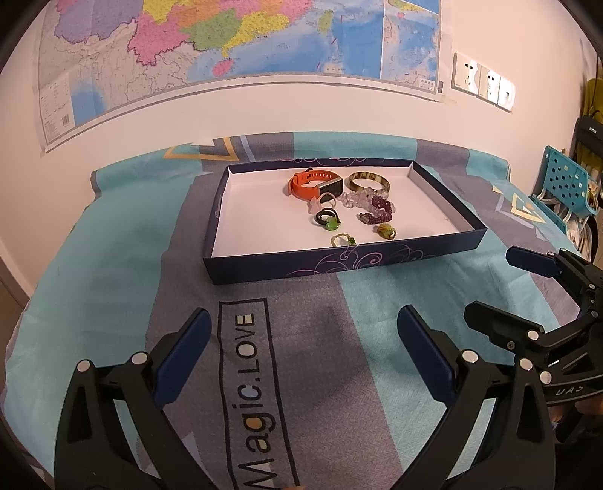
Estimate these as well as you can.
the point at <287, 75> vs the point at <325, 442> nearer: the point at <325, 442>
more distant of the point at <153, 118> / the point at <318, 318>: the point at <153, 118>
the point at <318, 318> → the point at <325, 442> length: 93 mm
